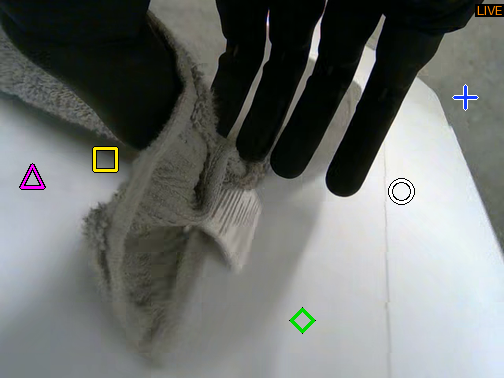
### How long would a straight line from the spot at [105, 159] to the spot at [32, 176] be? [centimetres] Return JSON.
{"estimate_cm": 3.4}

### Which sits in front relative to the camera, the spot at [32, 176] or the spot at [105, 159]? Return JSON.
{"estimate": "spot at [32, 176]"}

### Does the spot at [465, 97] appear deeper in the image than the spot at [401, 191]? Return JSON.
{"estimate": true}

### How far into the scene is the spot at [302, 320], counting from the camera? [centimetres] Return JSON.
{"estimate_cm": 15.5}

